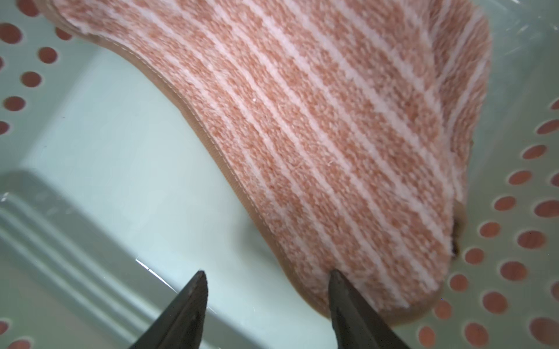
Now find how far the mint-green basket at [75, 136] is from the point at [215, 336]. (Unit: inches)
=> Roughly 6in.
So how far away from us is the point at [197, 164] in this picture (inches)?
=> Roughly 5in.
